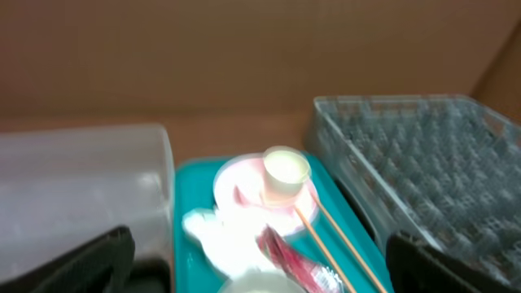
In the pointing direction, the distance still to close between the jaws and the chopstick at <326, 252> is 0.212 meters.
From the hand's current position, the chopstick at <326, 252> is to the right.
